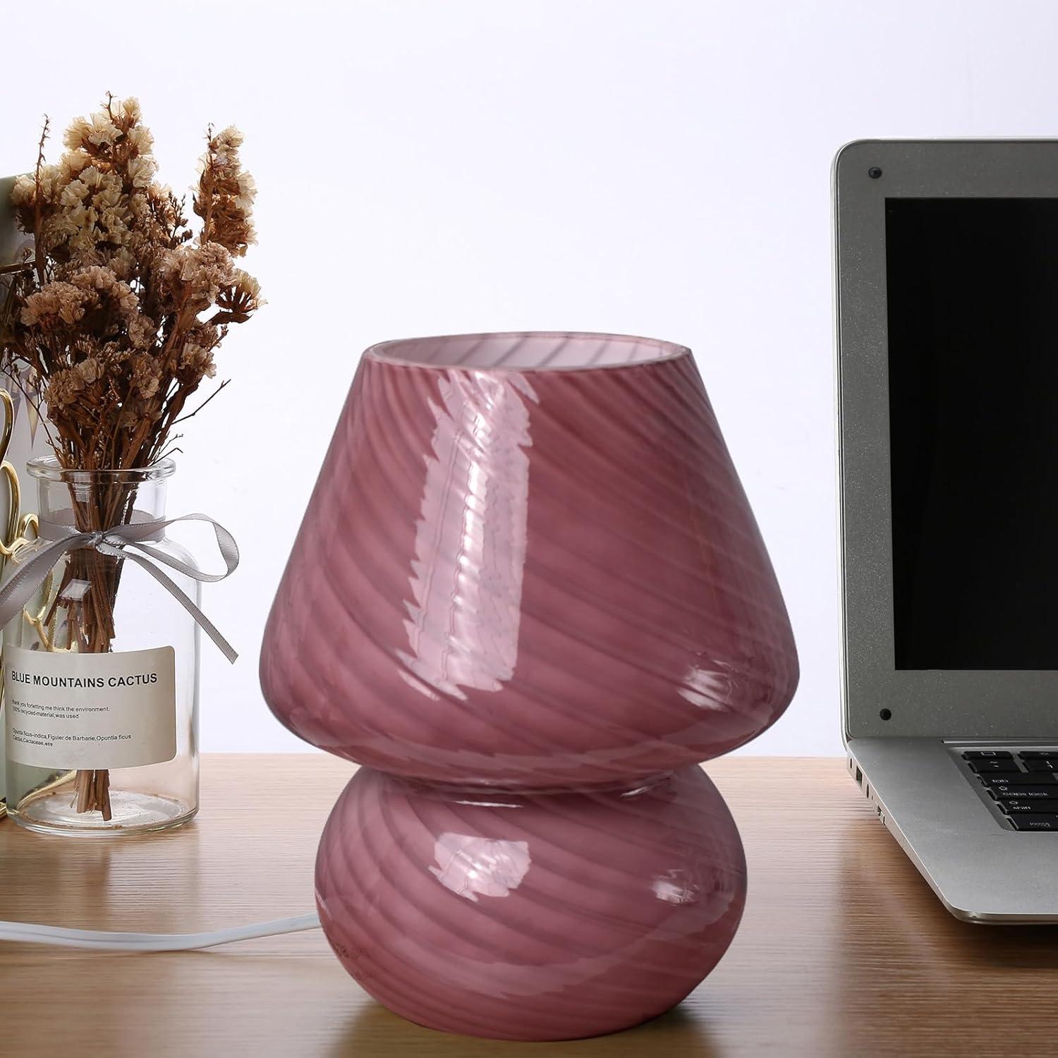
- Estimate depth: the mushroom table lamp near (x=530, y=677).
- Roughly 54.7 cm.
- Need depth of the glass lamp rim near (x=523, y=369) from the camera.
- Roughly 56.0 cm.
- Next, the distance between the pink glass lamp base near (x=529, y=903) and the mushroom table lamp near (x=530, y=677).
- Roughly 7.0 cm.
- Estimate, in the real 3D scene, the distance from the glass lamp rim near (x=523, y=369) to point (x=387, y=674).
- Roughly 9.3 cm.
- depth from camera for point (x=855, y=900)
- Roughly 71.6 cm.
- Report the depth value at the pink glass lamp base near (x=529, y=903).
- Roughly 57.0 cm.
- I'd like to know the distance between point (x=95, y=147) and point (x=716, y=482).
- Roughly 31.1 cm.
